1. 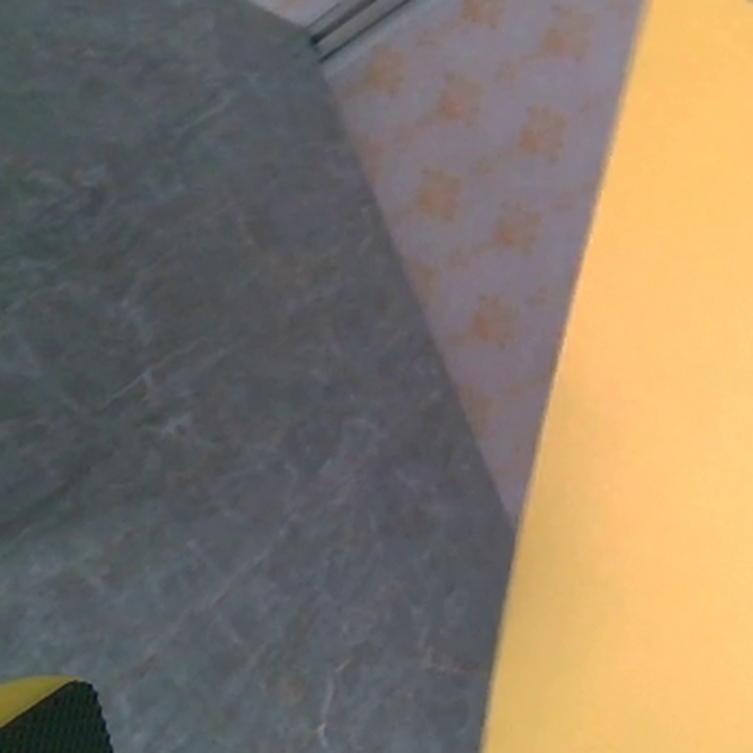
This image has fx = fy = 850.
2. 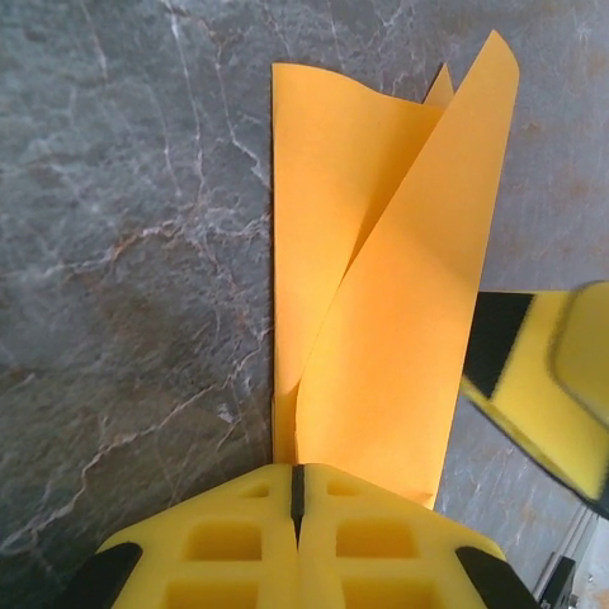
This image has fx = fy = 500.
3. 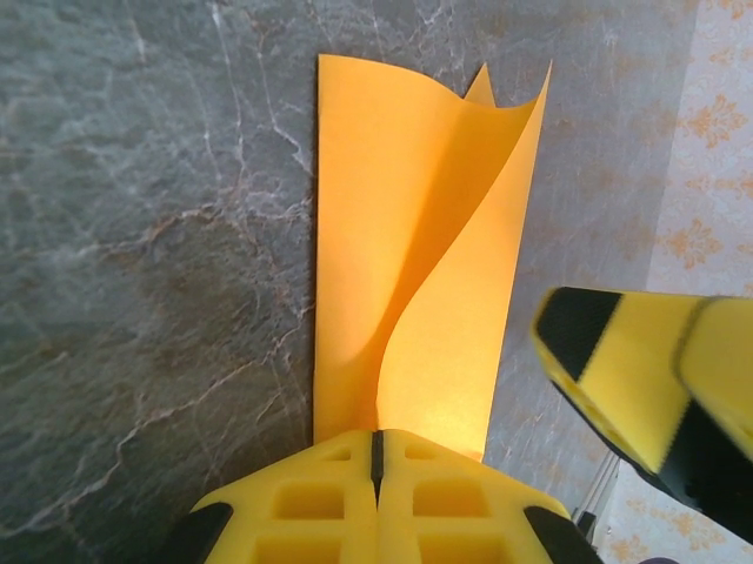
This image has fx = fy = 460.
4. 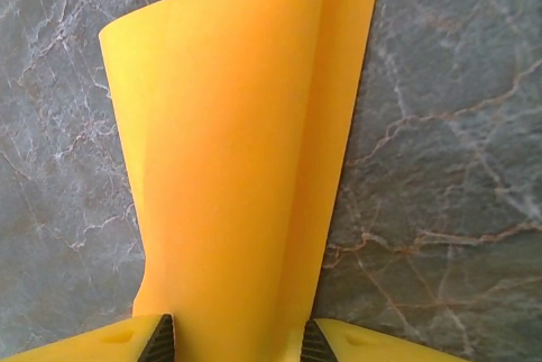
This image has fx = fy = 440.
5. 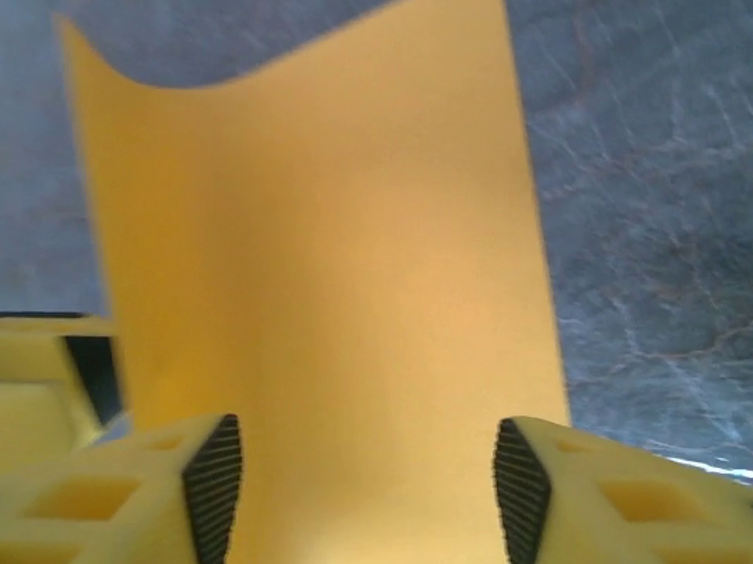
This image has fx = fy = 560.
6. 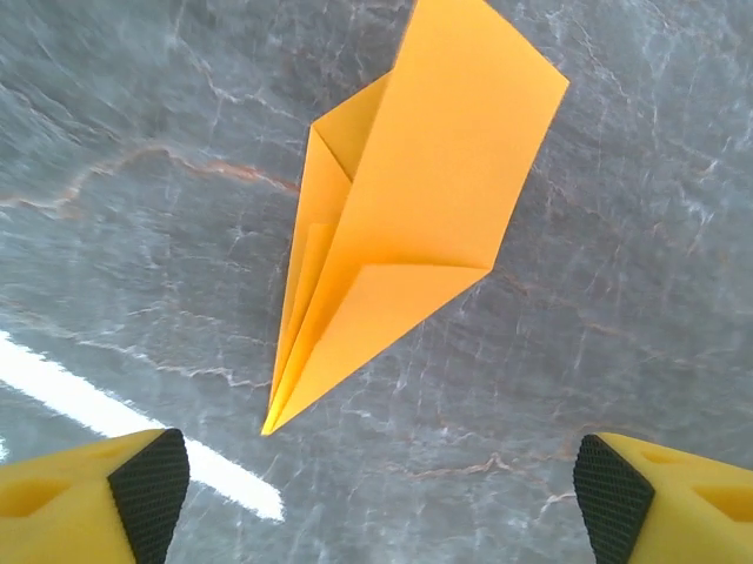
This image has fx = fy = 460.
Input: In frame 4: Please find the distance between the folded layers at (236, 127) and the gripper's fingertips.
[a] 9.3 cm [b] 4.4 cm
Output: b
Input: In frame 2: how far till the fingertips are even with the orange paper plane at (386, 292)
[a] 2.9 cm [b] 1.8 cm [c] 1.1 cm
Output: a
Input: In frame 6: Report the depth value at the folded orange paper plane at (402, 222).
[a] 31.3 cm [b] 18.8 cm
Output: b
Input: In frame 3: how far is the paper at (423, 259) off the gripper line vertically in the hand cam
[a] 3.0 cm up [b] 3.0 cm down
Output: a
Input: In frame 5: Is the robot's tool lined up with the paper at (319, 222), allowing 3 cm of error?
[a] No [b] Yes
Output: b
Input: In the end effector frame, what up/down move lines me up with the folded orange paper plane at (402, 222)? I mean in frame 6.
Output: 1.0 cm up
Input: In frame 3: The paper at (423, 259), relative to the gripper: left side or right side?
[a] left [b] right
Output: b
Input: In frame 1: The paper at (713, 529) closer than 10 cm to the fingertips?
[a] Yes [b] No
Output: a
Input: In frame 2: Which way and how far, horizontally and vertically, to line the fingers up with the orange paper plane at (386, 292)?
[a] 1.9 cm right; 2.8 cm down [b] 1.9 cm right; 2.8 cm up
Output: b
